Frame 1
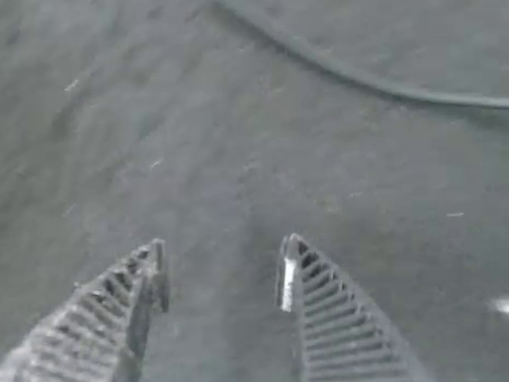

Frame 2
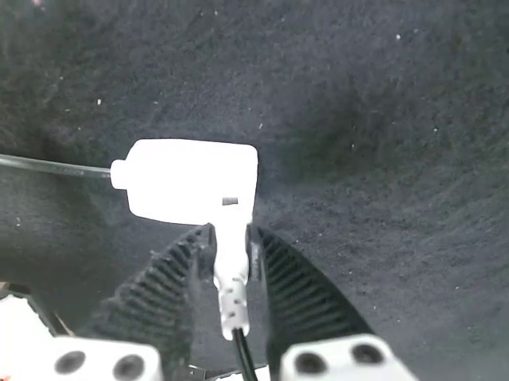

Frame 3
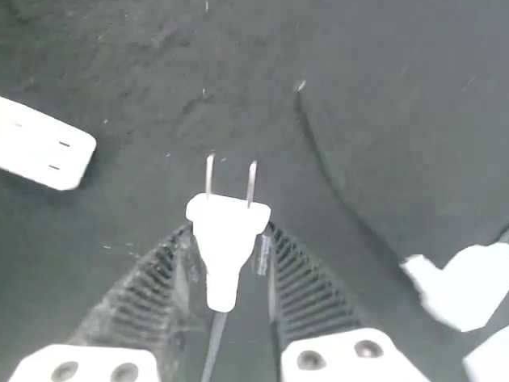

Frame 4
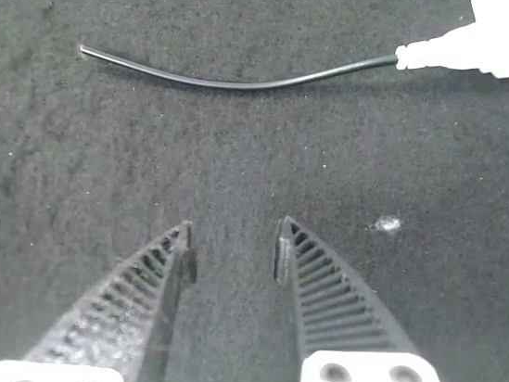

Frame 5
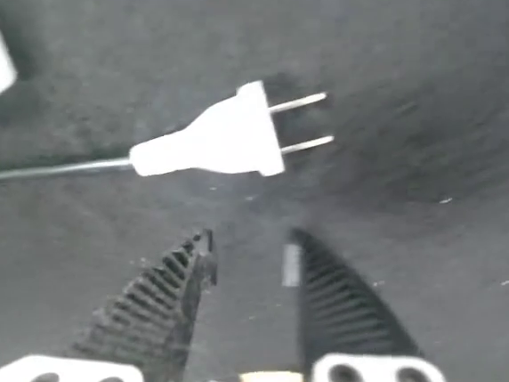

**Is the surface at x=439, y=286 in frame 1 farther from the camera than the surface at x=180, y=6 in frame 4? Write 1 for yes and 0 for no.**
0

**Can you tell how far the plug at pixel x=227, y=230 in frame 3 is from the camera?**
Roughly 118 millimeters

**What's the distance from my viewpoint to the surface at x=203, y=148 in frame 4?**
Roughly 169 millimeters

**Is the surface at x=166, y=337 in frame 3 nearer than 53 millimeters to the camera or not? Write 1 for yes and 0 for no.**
0

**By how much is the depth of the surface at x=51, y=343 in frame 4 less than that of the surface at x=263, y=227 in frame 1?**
74 millimeters

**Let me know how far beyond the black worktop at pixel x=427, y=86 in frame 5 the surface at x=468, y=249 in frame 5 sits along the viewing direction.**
Roughly 30 millimeters

